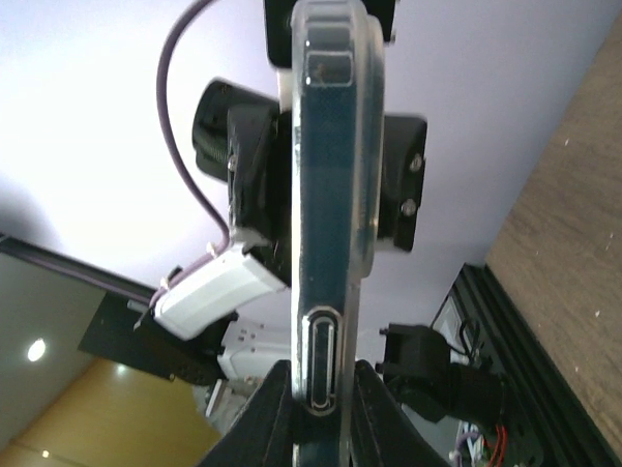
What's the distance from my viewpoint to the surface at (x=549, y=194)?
About 0.527 m.
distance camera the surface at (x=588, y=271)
About 0.401 m.
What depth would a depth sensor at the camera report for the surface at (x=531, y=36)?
About 0.596 m.
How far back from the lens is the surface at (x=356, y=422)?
About 0.071 m.
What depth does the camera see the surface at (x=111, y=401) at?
About 3.618 m.
